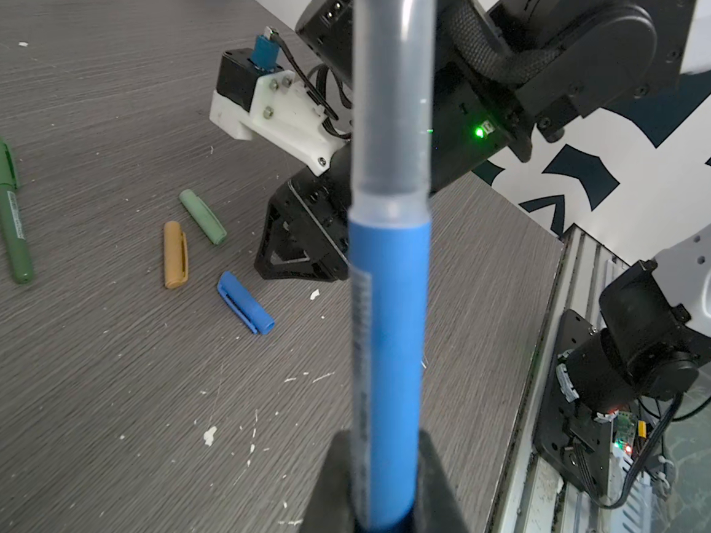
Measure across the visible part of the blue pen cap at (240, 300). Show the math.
True size ~ 5.7 cm
Endpoints: (220, 278), (268, 331)
Size in the image = sqrt((268 - 220)**2 + (331 - 278)**2) = 72 px
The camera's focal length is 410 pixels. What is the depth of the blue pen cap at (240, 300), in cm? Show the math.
Depth = focal length * true size / size in the image = 410 * 5.7 / 72 = 32.5 cm
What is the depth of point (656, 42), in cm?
16.6
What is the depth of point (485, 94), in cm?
20.1
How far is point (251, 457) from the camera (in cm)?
27.0
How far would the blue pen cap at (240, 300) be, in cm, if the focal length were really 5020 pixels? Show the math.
Depth = focal length * true size / size in the image = 5020 * 5.7 / 72 = 397.4 cm
